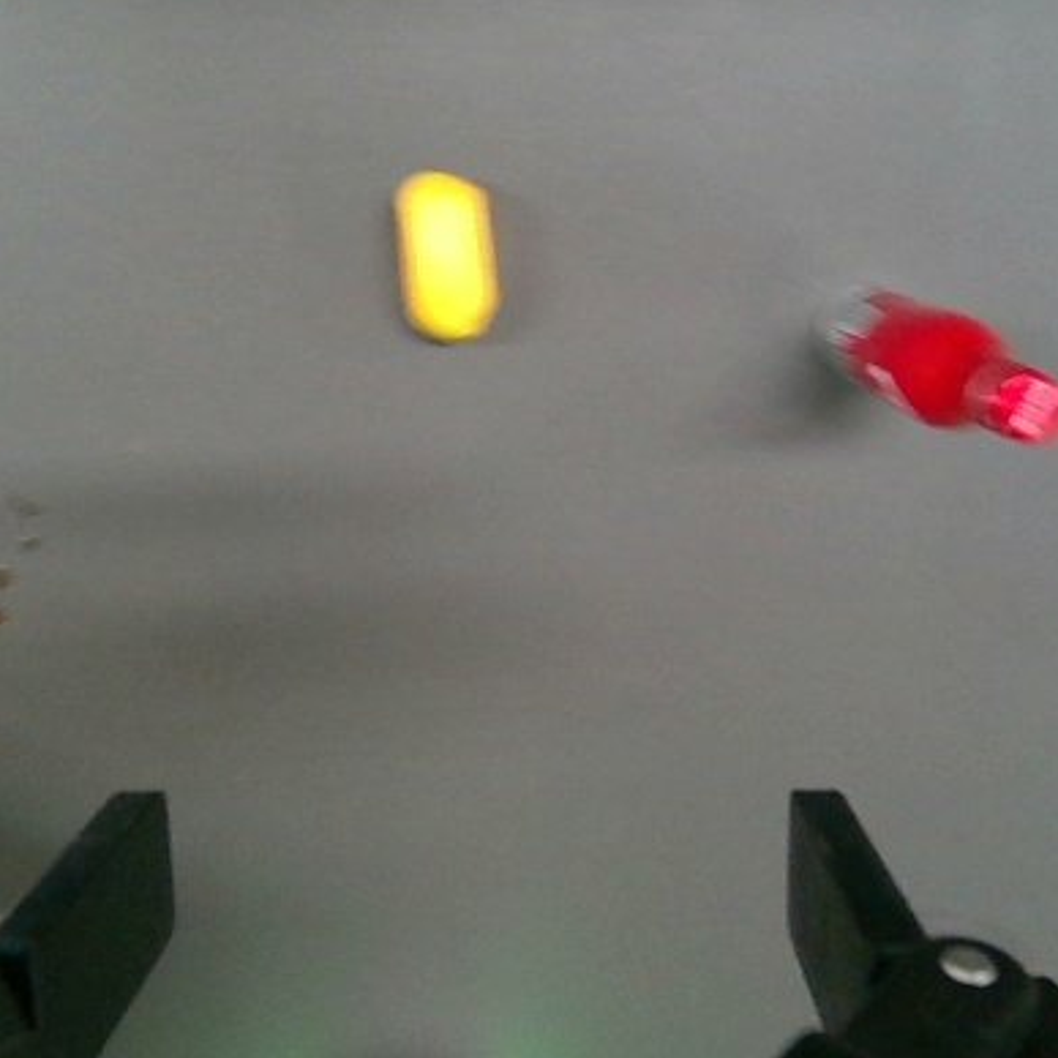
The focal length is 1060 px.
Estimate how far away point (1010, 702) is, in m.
0.628
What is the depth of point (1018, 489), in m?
0.594
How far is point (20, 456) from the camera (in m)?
0.557
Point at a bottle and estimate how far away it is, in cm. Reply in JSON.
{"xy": [942, 366], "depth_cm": 42.4}
